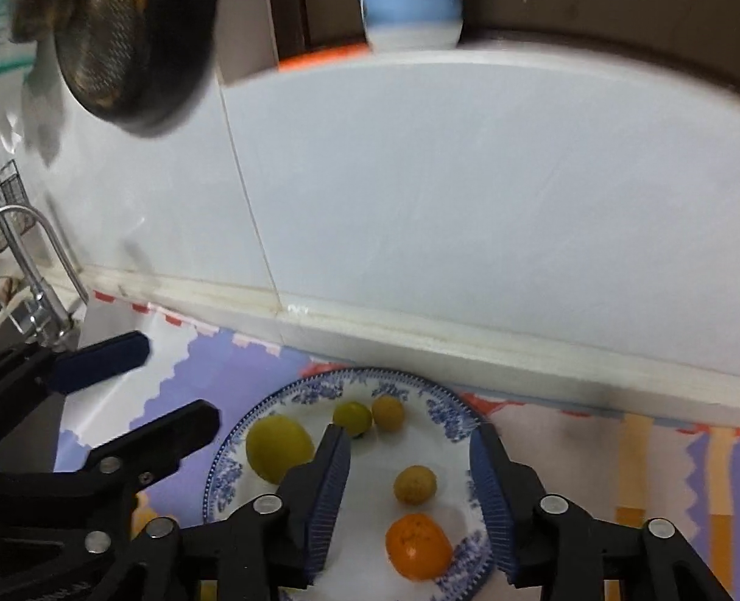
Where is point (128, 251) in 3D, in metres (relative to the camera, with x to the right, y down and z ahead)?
(-0.319, -0.070, 0.418)

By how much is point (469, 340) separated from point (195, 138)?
0.272 m

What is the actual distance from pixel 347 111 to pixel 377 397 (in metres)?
0.202

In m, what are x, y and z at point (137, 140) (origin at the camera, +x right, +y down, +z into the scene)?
(-0.225, -0.156, 0.287)

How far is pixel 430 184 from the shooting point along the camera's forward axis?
21.5 cm

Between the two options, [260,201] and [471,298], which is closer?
[471,298]

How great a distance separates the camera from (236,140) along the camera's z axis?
9.76 inches

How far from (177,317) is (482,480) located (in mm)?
400

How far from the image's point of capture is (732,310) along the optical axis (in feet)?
0.525

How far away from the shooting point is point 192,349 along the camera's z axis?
38.0 cm

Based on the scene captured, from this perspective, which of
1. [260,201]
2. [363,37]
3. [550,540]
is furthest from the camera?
[260,201]

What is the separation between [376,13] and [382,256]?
6.48 inches

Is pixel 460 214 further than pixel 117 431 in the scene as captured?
No

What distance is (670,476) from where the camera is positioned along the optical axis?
19.0 cm

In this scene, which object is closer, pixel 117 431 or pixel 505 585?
pixel 505 585

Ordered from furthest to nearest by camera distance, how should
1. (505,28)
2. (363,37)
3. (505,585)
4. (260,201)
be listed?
(260,201) > (363,37) > (505,28) > (505,585)

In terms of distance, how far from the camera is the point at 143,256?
40.7 cm

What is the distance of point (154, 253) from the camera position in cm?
39.0

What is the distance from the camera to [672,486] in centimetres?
18.4

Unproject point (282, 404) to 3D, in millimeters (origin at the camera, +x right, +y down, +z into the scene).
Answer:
(-74, 84, 298)

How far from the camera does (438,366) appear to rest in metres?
0.288

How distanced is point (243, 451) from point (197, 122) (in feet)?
0.853

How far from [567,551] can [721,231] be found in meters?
0.205
